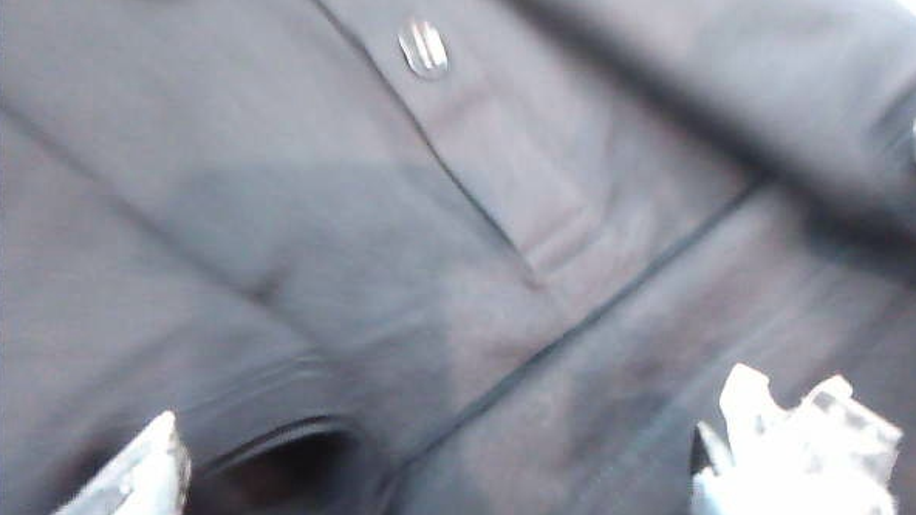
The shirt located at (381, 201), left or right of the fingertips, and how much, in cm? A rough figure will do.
2cm to the left, approximately.
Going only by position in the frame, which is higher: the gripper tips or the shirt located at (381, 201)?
In the frame, the shirt located at (381, 201) appears higher than the gripper tips.
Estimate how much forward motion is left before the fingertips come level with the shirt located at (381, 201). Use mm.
87mm in the pointing direction.
